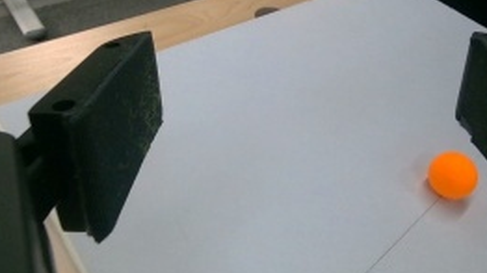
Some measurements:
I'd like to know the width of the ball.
4.1 cm
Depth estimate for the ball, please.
33.3 cm
